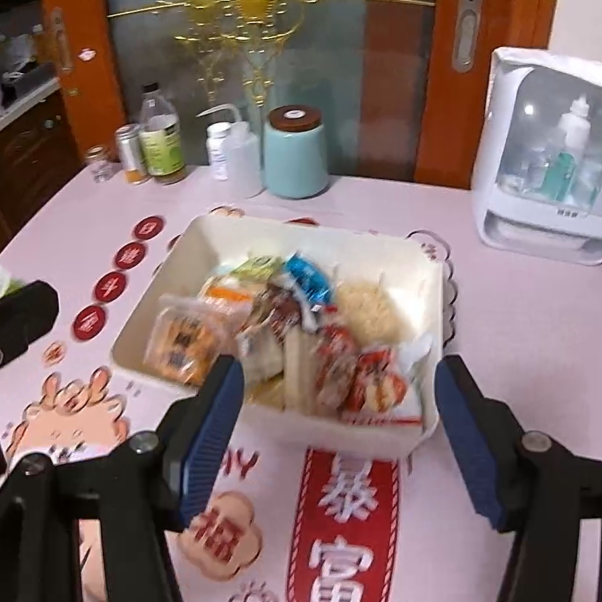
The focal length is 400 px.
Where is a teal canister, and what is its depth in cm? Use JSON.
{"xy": [295, 137], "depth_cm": 59.7}
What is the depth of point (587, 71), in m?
0.41
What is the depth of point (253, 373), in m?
0.38
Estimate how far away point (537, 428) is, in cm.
38.0
